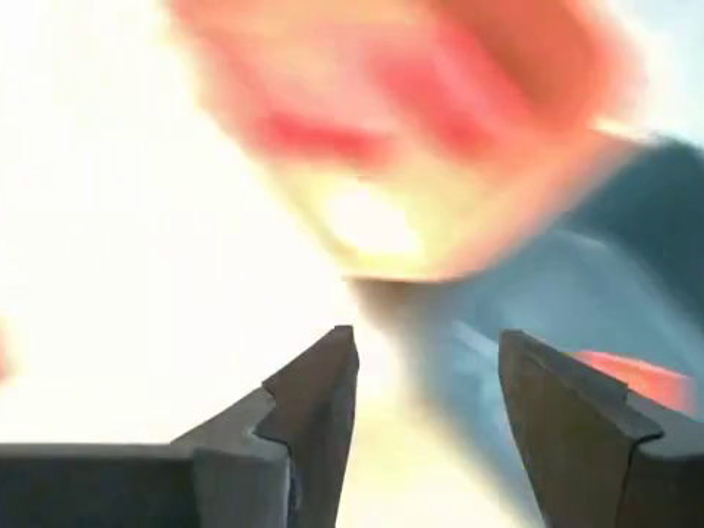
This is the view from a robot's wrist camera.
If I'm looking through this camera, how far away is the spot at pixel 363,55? 276 mm
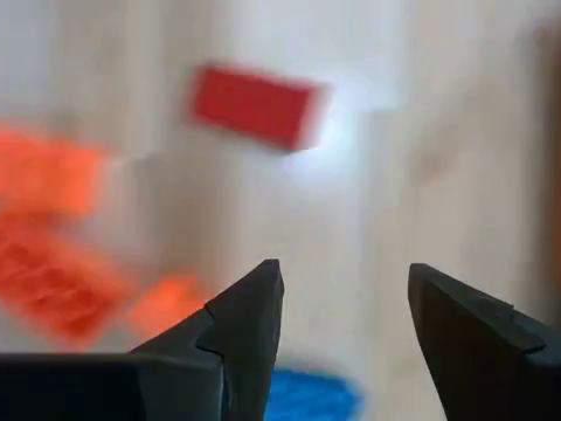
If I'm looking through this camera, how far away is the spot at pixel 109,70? 188 mm
